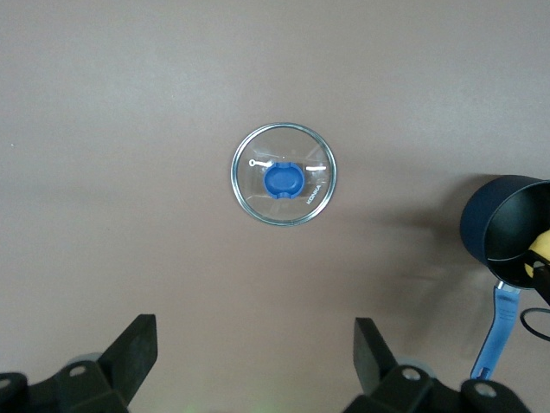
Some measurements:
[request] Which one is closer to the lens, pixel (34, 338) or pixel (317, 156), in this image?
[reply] pixel (317, 156)
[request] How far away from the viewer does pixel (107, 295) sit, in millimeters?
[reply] 624mm
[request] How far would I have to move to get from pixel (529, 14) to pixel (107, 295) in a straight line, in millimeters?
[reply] 833mm
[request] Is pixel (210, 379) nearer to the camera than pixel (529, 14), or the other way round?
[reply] pixel (529, 14)
